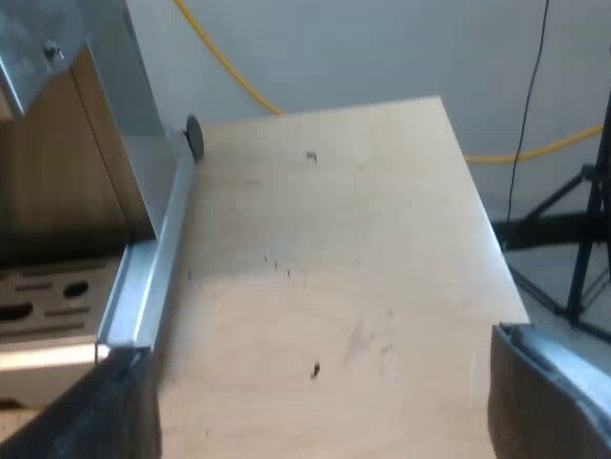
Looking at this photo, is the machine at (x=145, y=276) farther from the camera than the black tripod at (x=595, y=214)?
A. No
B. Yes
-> A.
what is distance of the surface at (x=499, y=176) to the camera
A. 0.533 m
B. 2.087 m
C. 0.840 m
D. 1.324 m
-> D.
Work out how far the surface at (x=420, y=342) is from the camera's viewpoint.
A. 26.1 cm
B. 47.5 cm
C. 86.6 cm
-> B.
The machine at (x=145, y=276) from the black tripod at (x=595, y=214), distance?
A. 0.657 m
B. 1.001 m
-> B.
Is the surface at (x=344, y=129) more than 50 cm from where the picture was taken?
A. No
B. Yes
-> B.
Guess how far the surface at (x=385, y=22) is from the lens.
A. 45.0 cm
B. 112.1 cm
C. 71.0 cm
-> B.
